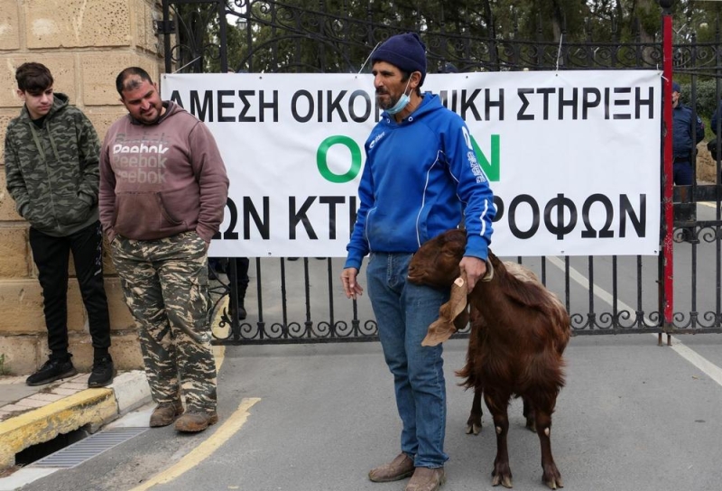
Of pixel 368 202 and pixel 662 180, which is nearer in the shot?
pixel 368 202

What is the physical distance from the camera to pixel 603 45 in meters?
6.60

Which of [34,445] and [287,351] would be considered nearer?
[34,445]

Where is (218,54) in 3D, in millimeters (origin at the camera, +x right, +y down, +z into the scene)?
(-1152, -1547, 6875)

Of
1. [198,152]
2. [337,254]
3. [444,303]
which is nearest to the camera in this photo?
[444,303]

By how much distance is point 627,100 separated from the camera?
6527 mm

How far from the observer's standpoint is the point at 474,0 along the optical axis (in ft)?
72.3

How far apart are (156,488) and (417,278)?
1791 mm

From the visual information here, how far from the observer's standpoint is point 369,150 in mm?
4391

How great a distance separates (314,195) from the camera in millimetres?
6523

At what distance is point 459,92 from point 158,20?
2366 millimetres

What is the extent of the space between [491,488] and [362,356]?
266 cm

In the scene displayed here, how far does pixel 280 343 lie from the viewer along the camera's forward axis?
6770 mm

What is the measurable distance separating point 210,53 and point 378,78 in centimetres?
311

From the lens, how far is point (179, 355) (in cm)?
532

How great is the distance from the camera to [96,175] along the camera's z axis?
5.76 meters

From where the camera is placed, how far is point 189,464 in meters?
4.74

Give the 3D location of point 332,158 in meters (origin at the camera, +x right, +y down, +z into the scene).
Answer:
(-0.22, -0.67, 6.51)

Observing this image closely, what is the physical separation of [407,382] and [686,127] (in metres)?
6.16

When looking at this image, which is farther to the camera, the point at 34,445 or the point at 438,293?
the point at 34,445

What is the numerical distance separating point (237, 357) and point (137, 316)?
1749mm

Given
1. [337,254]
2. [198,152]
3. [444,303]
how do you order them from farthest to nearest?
[337,254] → [198,152] → [444,303]

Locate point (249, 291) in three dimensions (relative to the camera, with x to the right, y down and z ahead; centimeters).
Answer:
(-126, 52, 962)
